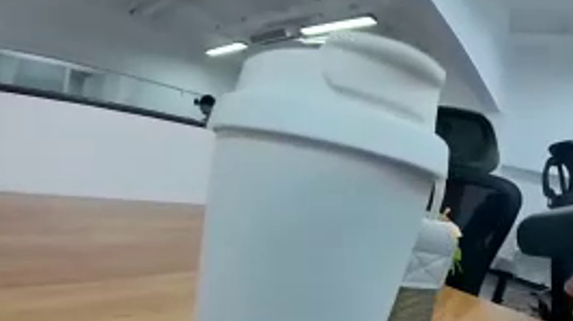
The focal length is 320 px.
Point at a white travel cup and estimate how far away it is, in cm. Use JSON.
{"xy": [328, 162], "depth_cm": 8.3}
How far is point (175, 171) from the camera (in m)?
0.918
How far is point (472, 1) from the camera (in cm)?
235.1
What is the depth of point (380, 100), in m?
0.087
